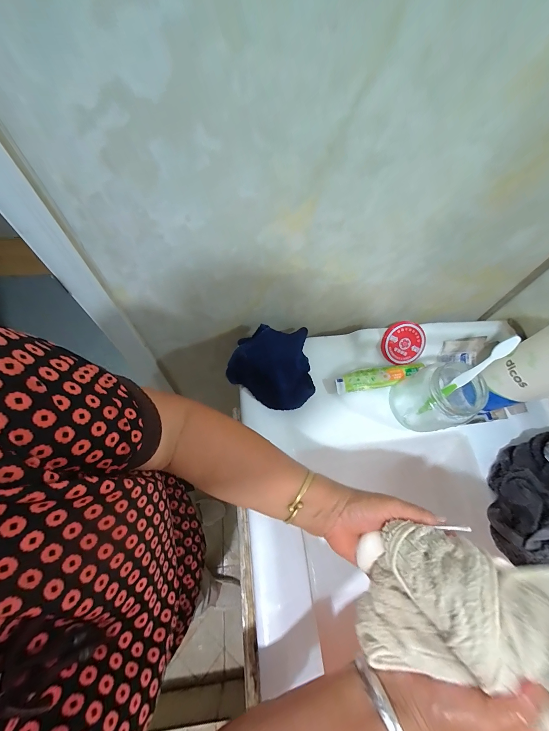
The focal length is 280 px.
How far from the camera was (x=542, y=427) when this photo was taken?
418 millimetres

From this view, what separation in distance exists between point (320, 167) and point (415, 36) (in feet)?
0.32

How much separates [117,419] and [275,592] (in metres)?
0.28

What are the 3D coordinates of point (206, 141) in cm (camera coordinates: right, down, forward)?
(-5.7, -18.8, 23.2)

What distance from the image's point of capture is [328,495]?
0.927ft

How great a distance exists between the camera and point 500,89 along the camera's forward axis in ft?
0.72

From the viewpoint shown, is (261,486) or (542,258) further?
(542,258)

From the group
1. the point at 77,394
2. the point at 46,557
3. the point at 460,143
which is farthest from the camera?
the point at 460,143

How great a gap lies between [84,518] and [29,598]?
1.84 inches

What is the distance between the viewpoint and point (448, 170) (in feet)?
0.90

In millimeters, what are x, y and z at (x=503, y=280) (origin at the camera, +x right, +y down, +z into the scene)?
(366, -135, 443)

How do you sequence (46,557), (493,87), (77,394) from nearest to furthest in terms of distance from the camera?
(46,557) < (77,394) < (493,87)

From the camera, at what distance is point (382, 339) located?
0.45m

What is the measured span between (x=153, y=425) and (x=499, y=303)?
0.58 metres

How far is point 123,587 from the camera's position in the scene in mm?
211

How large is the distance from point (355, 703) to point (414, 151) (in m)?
0.47

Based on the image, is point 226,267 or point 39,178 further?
point 226,267

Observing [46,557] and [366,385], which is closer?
[46,557]

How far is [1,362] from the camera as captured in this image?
15.7 cm

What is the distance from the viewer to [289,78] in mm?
203

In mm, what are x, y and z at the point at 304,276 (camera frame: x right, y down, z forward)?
(41, -123, 381)

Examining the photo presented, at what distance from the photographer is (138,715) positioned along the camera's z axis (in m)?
0.20

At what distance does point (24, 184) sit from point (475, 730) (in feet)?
1.84
